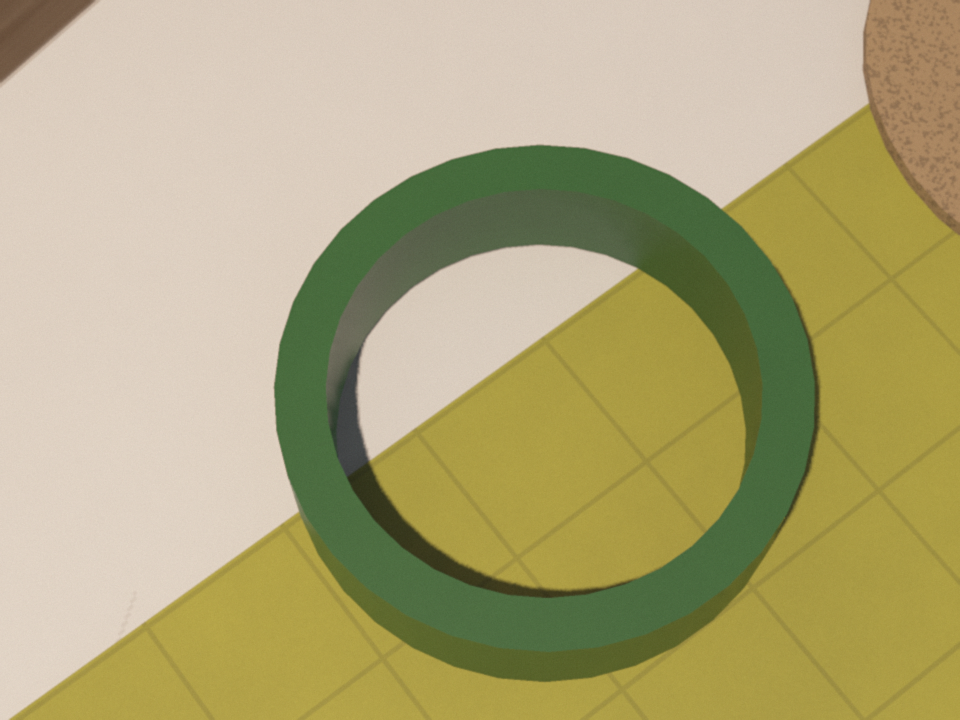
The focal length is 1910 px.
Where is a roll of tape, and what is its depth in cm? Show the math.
Pixel: (562, 215)
Edge pixels: (293, 301), (783, 519)
Size in pixels = √((783 − 293)² + (519 − 301)²) = 536 px
True size ≈ 9.4 cm
Depth = focal length × true size ÷ size in pixels = 1910 × 9.4 ÷ 536 = 33.5 cm
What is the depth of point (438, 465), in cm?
35.2
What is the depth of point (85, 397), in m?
0.359
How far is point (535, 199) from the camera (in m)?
0.350
